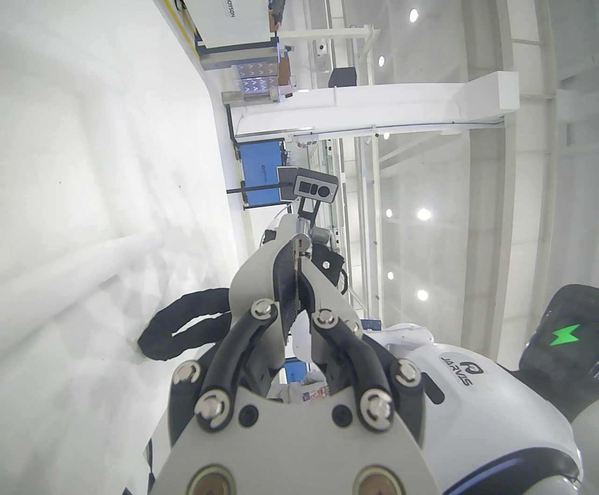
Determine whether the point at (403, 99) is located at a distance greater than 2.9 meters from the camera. Yes.
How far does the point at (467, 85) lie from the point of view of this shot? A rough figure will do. Relative to the camera, the point at (467, 85) sits at a depth of 3.5 meters.
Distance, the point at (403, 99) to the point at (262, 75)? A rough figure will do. From the point at (403, 99) to the point at (262, 75) it is 2.4 meters.
